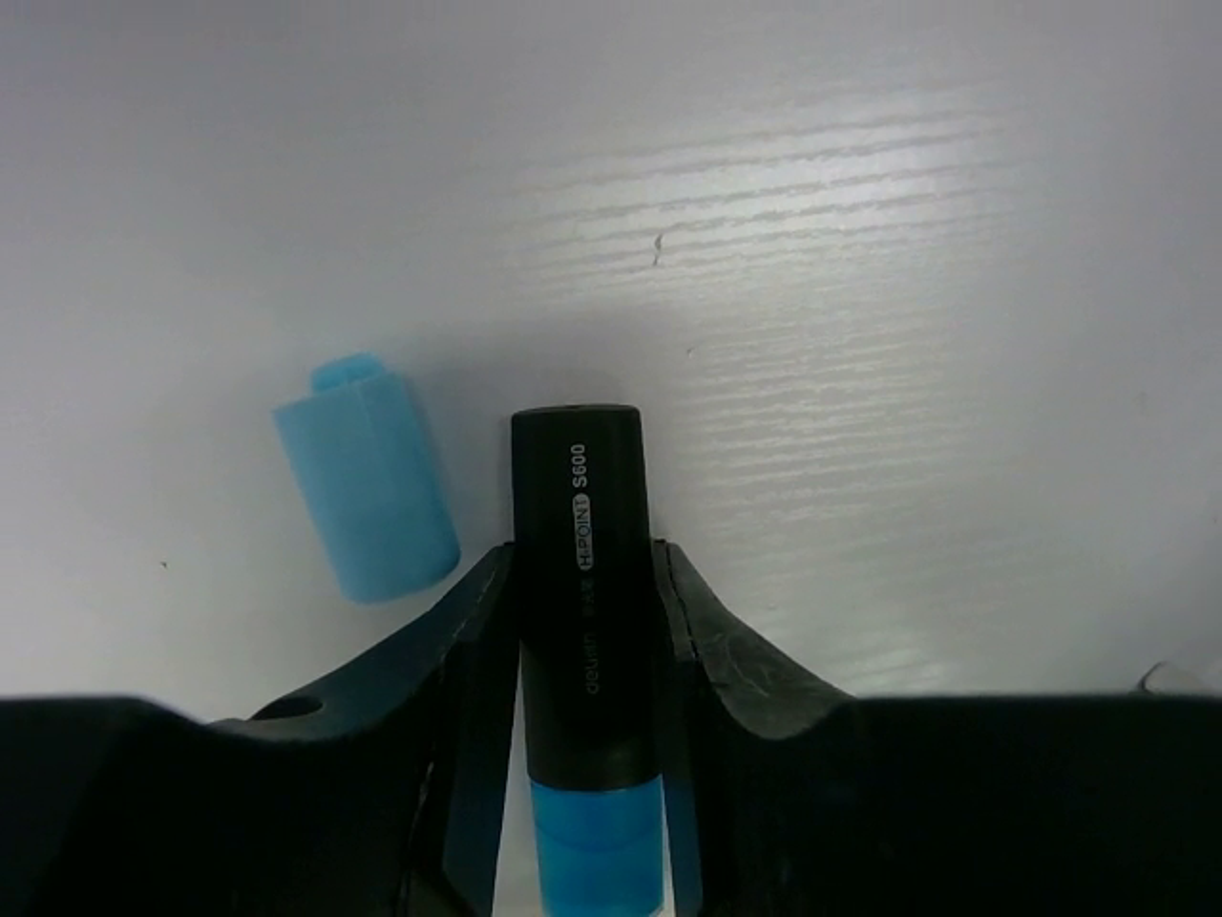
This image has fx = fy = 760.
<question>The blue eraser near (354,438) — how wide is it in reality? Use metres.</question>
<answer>roughly 0.023 m</answer>
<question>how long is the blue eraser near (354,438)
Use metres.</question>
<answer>That's around 0.044 m.</answer>
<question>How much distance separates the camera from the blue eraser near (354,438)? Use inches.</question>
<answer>I'd estimate 5.1 in.</answer>
